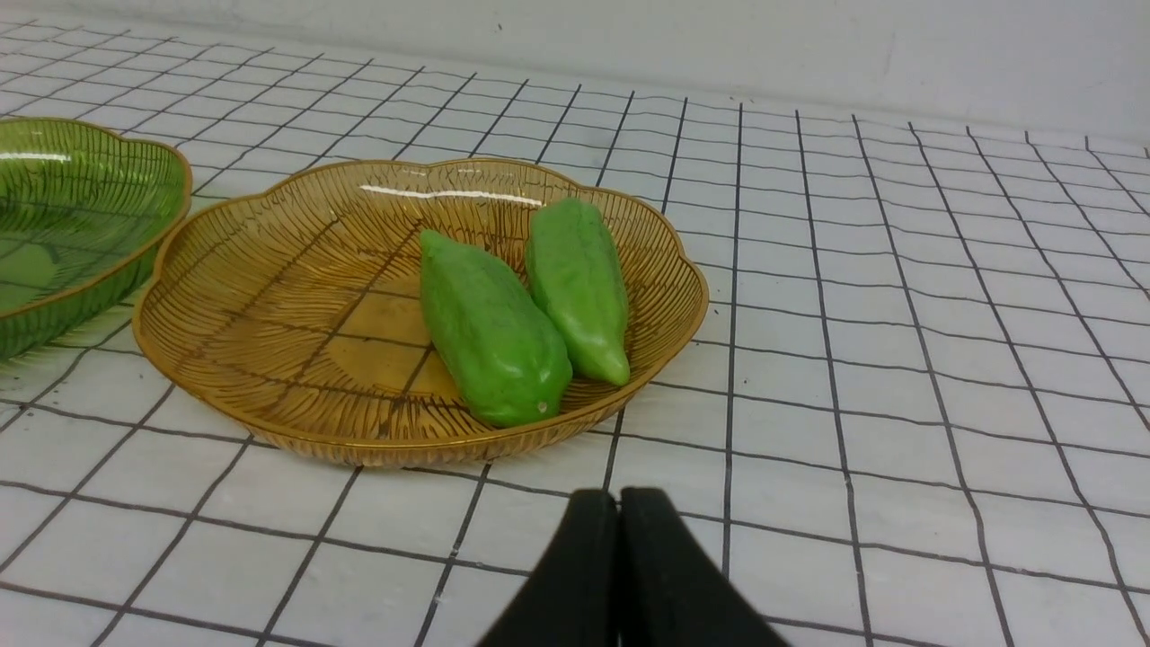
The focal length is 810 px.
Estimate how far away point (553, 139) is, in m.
0.63
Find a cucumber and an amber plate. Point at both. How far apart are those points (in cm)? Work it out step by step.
Cucumber: at (497, 340), depth ≈ 32.1 cm
Amber plate: at (277, 322), depth ≈ 39.5 cm
Gap across the image ≈ 11.5 cm
Depth gap = 39.5 - 32.1 = 7.4 cm
Straight-line distance = √(gap across the image² + depth gap²) = √(11.5² + 7.4²) = 13.7 cm
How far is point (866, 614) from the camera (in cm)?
28.0
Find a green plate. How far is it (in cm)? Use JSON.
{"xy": [93, 185], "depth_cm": 48.4}
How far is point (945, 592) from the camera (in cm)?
29.1
